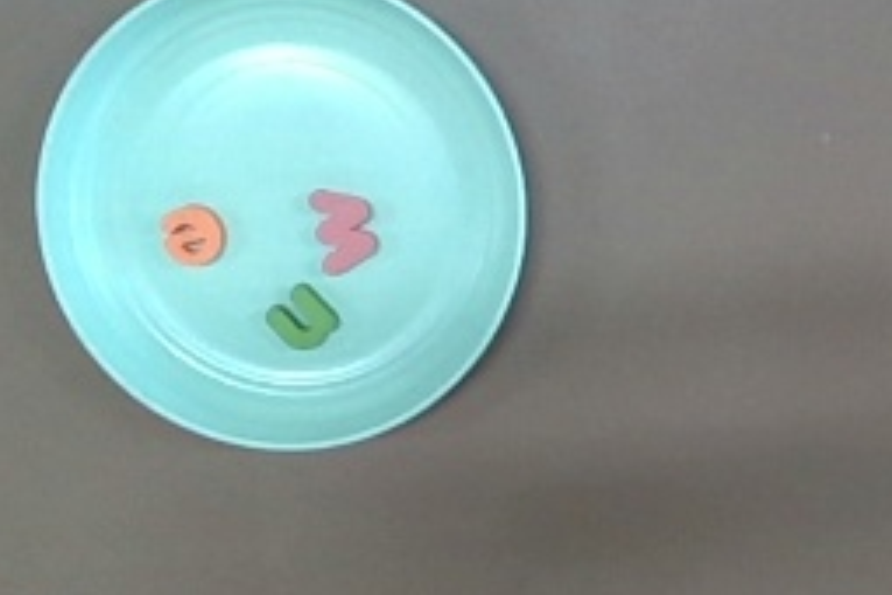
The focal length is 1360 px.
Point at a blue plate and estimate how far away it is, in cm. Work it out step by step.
Location: (281, 190)
Opposite edges: (40, 208), (522, 208)
Size in the image = 522 − 40 = 482 px
Real size ≈ 19.6 cm
Distance = focal length × real size / size in the image = 1360 × 19.6 / 482 = 55.3 cm
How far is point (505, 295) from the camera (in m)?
0.552
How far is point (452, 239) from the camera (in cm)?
56.5
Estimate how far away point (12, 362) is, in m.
0.585
